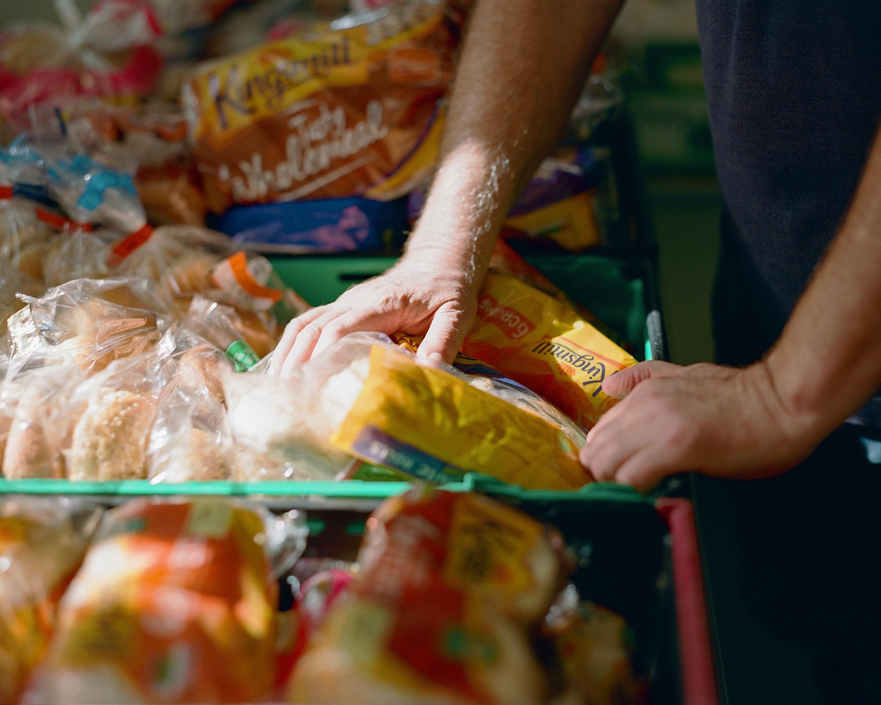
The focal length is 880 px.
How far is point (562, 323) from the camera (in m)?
0.813
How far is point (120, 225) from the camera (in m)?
0.972
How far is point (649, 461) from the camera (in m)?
0.596
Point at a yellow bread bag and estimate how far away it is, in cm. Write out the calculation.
Position in the image: (450, 428)
Opposite edges: (355, 400), (589, 476)
Size in the image = √((589 - 355)² + (476 - 400)²) = 246 px
True size ≈ 17.2 cm
Depth = focal length × true size / size in the image = 880 × 17.2 / 246 = 61.5 cm
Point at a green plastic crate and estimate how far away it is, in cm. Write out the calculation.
Position in the image: (567, 272)
Opposite edges: (273, 264), (648, 296)
Size in the image = √((648 - 273)² + (296 - 264)²) = 376 px
True size ≈ 39.7 cm
Depth = focal length × true size / size in the image = 880 × 39.7 / 376 = 92.9 cm
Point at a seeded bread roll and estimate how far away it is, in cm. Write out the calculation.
Position in the image: (111, 437)
Opposite edges: (89, 479), (134, 394)
Size in the image = √((134 - 89)² + (479 - 394)²) = 96 px
True size ≈ 7.2 cm
Depth = focal length × true size / size in the image = 880 × 7.2 / 96 = 66.0 cm
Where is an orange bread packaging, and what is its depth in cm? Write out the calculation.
Position in the image: (544, 346)
Opposite edges: (479, 299), (615, 401)
Size in the image = √((615 - 479)² + (401 - 299)²) = 170 px
True size ≈ 15.3 cm
Depth = focal length × true size / size in the image = 880 × 15.3 / 170 = 79.2 cm
